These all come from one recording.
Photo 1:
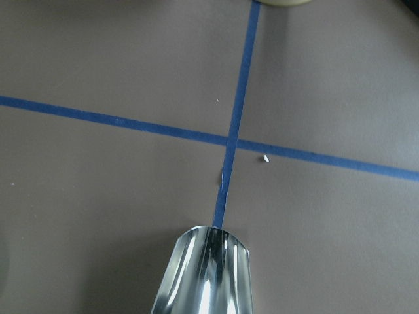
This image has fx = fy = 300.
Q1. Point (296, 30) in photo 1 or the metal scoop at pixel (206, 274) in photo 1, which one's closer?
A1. Looks like the metal scoop at pixel (206, 274) in photo 1.

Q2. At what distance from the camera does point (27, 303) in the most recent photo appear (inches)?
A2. It's about 11.8 inches away.

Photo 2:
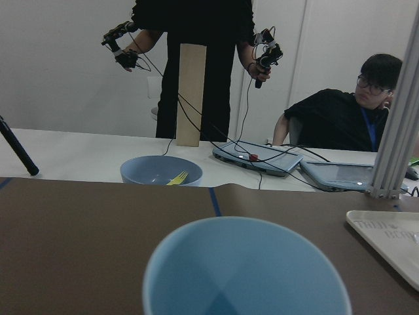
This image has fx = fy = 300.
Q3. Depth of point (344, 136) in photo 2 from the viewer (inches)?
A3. Point (344, 136) in photo 2 sits about 59.4 inches away.

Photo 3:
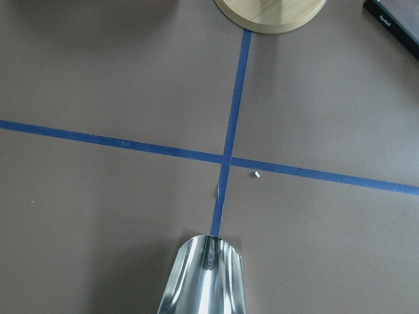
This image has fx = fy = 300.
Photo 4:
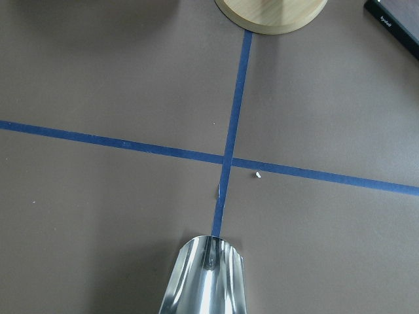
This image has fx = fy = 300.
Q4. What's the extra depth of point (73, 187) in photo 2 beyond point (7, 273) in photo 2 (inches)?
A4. I'd say 8.7 inches.

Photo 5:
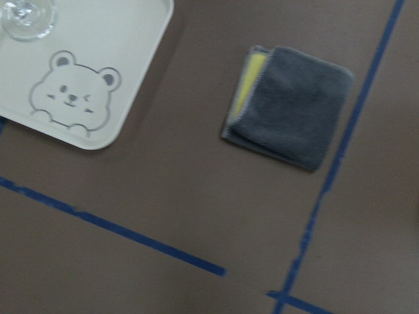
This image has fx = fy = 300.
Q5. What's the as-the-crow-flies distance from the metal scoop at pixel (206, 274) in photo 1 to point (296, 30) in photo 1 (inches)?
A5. Around 10.8 inches.

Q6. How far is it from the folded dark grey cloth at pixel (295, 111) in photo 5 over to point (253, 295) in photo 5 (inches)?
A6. It comes to 8.6 inches.

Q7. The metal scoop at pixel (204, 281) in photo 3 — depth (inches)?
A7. Close to 13.0 inches.

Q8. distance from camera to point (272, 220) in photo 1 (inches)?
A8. I'd estimate 12.3 inches.

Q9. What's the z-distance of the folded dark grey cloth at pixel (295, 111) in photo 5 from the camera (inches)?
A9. The depth is 13.9 inches.

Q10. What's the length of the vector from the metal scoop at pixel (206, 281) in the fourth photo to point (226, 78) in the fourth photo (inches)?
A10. I get 9.1 inches.

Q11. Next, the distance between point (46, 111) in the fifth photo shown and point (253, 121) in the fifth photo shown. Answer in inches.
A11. That's roughly 9.9 inches.

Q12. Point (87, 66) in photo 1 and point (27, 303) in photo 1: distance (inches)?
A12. About 9.8 inches, straight-line.

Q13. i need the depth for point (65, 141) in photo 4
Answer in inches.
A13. Maybe 14.0 inches.

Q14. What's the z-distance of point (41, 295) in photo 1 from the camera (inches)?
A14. 11.8 inches or so.

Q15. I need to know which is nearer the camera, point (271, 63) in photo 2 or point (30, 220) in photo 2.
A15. Point (30, 220) in photo 2 is closer to the camera.

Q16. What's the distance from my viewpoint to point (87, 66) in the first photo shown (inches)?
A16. Point (87, 66) in the first photo shown sits about 12.7 inches away.

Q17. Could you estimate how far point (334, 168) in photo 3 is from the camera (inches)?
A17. Its depth is about 14.0 inches.

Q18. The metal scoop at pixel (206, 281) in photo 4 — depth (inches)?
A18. Looks like 13.0 inches.

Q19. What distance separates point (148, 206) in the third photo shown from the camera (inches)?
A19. About 13.9 inches.

